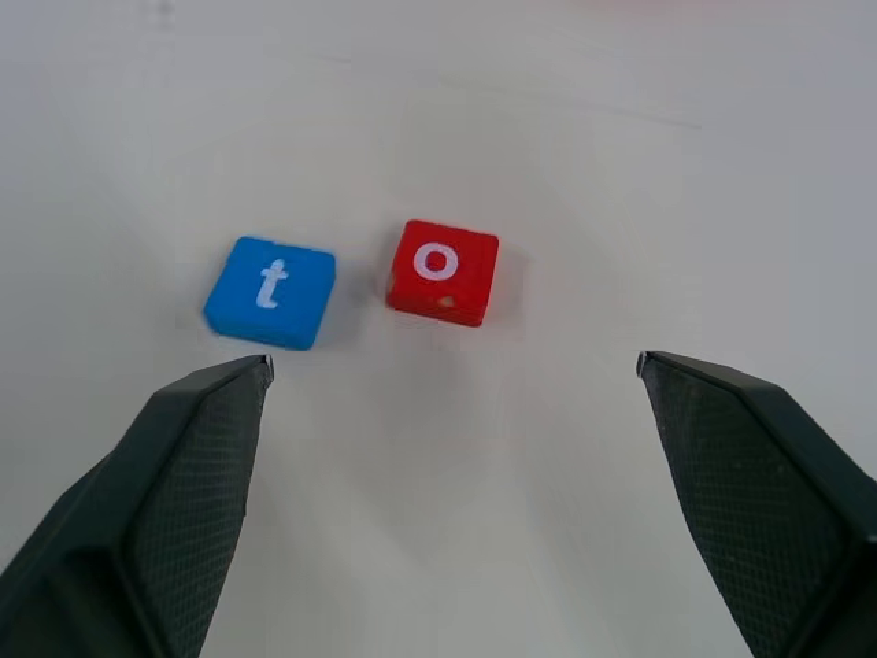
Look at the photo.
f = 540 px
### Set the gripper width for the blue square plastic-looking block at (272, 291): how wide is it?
1.3 in.

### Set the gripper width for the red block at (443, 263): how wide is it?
1.2 in.

